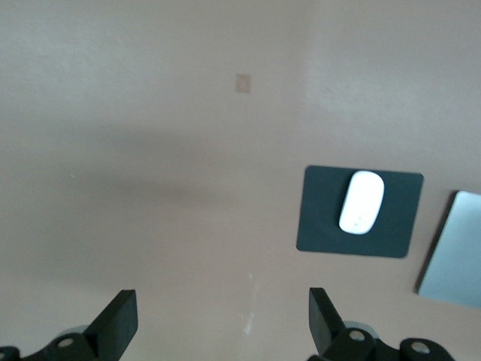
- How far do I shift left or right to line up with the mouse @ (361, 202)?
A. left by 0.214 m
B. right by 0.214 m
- B. right by 0.214 m
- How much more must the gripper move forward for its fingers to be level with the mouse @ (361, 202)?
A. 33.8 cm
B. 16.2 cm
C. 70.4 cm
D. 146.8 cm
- A. 33.8 cm
